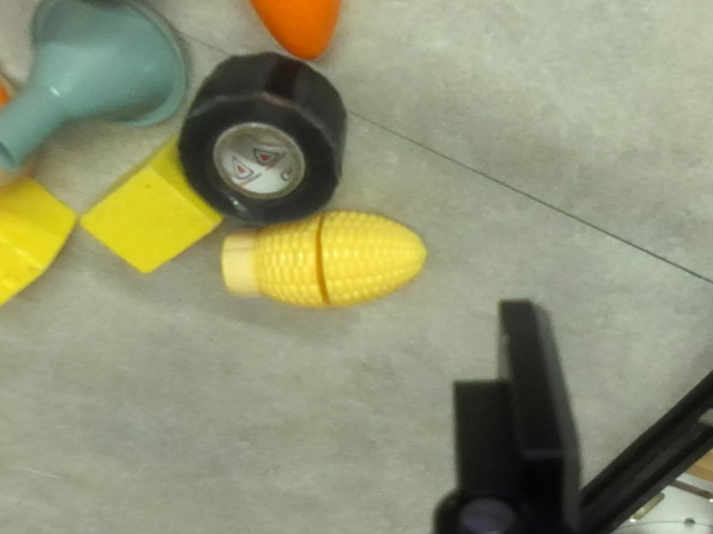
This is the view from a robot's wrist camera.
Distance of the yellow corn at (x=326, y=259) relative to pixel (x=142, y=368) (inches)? 5.5 inches
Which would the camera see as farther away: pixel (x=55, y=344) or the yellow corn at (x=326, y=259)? pixel (x=55, y=344)
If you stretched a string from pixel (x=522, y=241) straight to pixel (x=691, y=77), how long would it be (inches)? 3.7 inches
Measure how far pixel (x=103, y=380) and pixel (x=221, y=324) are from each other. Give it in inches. 2.9 inches
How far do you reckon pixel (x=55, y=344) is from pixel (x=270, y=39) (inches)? 7.7 inches
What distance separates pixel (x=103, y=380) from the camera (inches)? 18.7 inches
